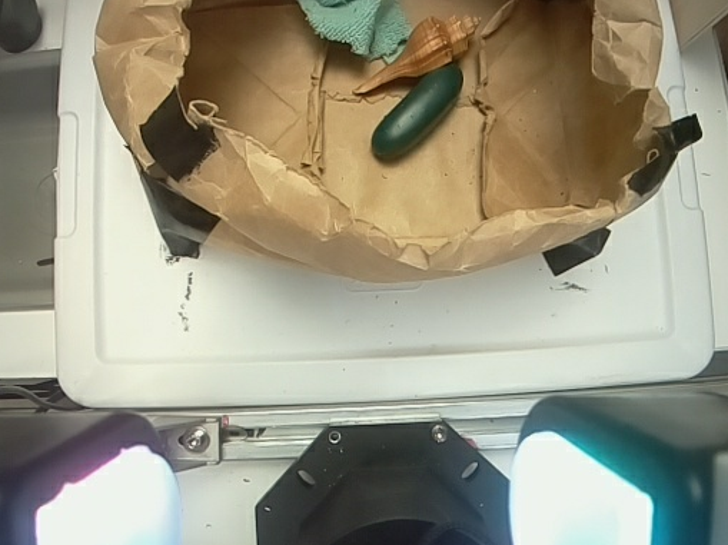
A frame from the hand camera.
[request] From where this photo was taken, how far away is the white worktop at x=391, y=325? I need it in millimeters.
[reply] 286
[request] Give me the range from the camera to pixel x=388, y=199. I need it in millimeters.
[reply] 296
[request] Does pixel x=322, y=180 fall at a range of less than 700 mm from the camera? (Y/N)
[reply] Y
